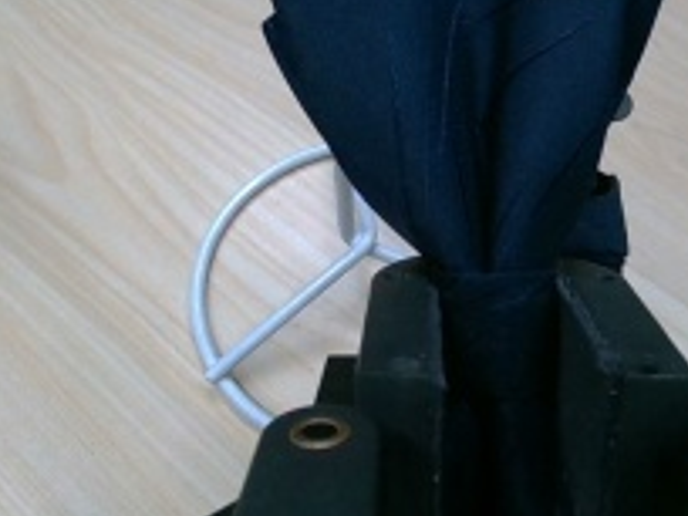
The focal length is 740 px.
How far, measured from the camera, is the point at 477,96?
94 millimetres

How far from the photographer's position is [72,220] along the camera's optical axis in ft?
0.999

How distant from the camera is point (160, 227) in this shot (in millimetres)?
300

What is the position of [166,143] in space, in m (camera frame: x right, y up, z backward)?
(-0.074, 0.048, -0.322)

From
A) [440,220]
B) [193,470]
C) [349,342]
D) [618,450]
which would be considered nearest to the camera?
[618,450]

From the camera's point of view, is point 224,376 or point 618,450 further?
point 224,376

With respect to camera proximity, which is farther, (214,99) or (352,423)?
(214,99)

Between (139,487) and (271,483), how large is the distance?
201mm

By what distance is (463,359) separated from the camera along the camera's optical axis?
94 millimetres

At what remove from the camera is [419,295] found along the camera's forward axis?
9.2 cm

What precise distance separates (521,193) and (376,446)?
40mm

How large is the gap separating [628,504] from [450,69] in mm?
55

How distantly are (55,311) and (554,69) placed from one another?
23.8 cm

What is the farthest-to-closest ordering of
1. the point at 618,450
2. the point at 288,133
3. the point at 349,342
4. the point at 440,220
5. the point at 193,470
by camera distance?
the point at 288,133, the point at 349,342, the point at 193,470, the point at 440,220, the point at 618,450

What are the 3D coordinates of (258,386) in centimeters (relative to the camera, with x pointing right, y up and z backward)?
(-2.9, -4.5, -26.4)

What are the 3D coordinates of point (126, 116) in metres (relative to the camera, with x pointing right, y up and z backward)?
(-0.093, 0.061, -0.331)

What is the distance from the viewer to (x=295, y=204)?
11.90 inches

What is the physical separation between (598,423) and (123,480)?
0.208 metres

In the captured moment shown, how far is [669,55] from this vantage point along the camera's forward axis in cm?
33.7

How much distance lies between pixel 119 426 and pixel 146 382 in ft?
0.056

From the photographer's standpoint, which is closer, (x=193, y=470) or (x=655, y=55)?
(x=193, y=470)

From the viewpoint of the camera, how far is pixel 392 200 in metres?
0.096

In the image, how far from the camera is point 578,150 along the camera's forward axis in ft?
0.303
